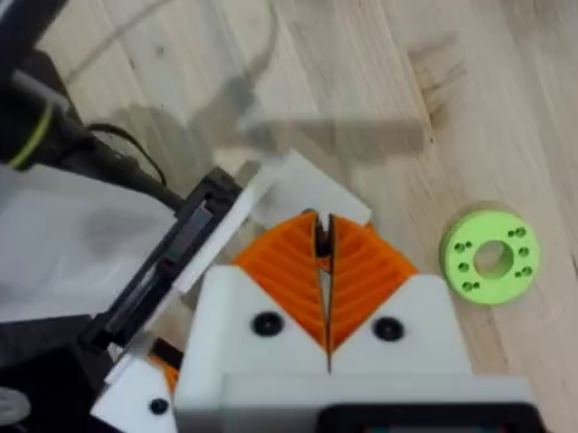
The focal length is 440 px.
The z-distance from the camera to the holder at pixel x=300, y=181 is nine inches.
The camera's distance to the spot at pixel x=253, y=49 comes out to fifteen inches.
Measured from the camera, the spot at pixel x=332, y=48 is fifteen inches away.
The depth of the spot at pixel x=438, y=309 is five inches.
